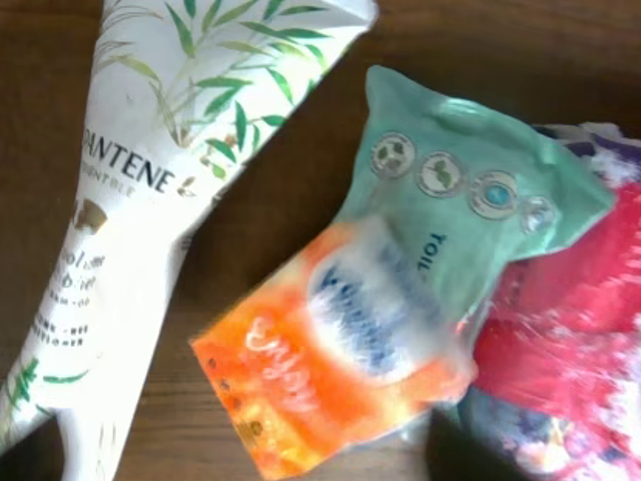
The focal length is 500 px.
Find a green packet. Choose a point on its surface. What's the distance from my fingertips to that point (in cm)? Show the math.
Where the fingertips would meet: pixel (244, 433), depth ≈ 9.5 cm
Green packet: pixel (482, 192), depth ≈ 14.2 cm
Ahead = object depth − fingertip depth = 14.2 − 9.5 = 4.7 cm
Right of the fingertips ≈ 6.7 cm
Down from the fingertips ≈ -5.2 cm
Distance = √(ahead² + right² + down²) = √(4.7² + 6.7² + (-5.2)²) = 9.7 cm
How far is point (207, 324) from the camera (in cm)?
19.9
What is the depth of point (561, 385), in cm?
15.5
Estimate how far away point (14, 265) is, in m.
0.185
